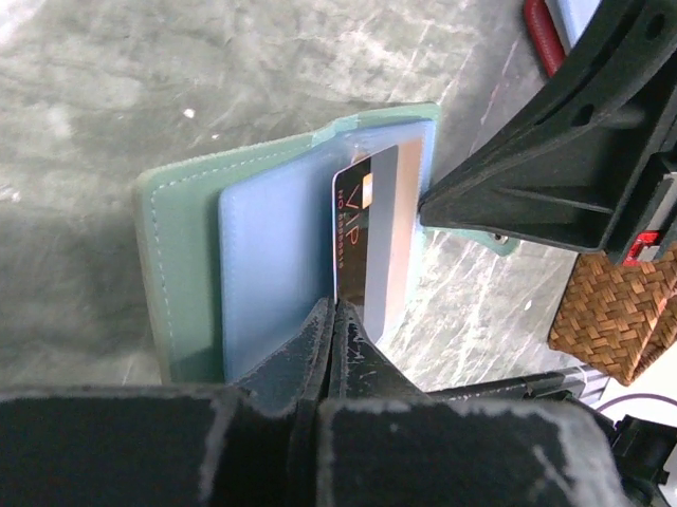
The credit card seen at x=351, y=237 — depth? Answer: 14.1 centimeters.
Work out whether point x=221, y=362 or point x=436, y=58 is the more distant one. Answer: Point x=436, y=58 is deeper.
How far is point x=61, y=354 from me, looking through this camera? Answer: I'd say 14.2 centimeters.
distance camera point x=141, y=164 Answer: Roughly 13.5 centimeters.
